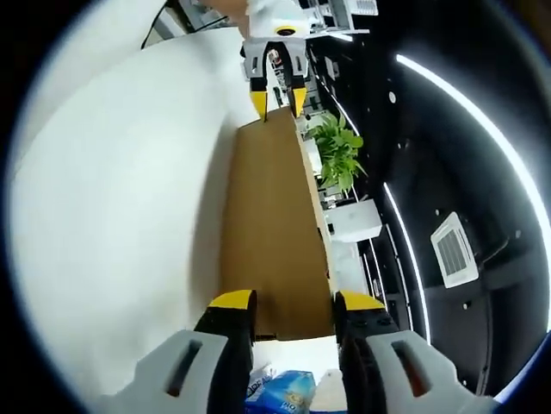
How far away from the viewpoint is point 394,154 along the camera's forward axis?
10.804 feet

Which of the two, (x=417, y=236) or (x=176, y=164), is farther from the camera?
(x=417, y=236)

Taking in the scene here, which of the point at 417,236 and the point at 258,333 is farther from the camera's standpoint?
the point at 417,236

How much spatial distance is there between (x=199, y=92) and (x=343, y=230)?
5.839 meters

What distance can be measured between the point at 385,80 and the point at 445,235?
9.587ft

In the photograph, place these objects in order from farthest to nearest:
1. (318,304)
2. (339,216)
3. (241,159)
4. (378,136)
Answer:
(339,216), (378,136), (241,159), (318,304)

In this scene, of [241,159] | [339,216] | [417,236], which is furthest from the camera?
[339,216]

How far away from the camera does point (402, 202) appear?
11.472ft

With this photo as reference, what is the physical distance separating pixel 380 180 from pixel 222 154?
4.905 m

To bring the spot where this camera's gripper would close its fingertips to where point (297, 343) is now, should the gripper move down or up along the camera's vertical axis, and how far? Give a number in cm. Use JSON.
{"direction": "down", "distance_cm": 19.7}

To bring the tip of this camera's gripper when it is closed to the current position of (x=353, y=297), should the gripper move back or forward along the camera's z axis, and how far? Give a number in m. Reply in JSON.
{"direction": "back", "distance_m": 0.032}

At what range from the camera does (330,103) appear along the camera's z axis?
515.4 centimetres

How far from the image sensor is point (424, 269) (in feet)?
9.300

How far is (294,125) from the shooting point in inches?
8.34

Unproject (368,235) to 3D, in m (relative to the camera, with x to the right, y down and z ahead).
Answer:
(2.670, 0.839, 5.749)

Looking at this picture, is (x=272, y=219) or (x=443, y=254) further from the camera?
(x=443, y=254)

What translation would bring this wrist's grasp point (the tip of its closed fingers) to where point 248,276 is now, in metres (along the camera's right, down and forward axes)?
(-0.044, -0.005, 0.003)

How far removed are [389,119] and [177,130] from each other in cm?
395.3

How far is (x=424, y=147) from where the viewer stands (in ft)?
7.294

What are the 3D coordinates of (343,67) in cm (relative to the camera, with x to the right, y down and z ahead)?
(146.0, -396.4, 372.8)

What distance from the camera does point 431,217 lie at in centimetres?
245.1

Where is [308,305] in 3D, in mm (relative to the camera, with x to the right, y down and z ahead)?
(12, 61, 104)

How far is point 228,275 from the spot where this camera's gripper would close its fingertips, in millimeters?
64

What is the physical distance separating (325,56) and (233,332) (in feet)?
20.847

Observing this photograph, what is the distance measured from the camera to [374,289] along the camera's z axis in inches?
207.18

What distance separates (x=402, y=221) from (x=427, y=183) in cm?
147.4

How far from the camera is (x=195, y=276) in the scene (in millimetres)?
116
